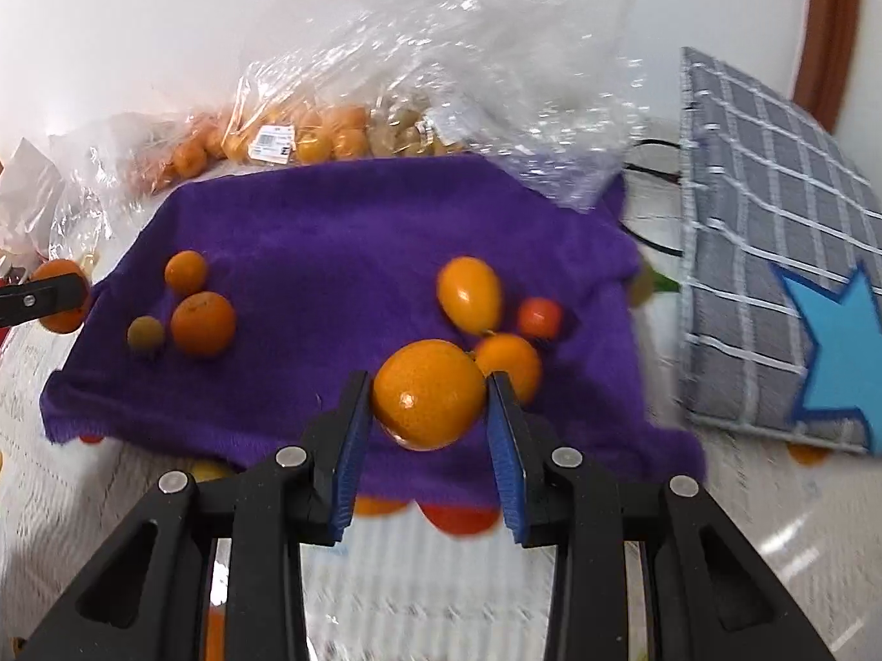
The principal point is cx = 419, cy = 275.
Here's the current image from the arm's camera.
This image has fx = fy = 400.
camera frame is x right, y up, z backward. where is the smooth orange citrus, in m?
0.001, -0.030, -0.103
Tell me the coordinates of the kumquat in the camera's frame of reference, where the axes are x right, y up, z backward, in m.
0.021, -0.006, -0.194
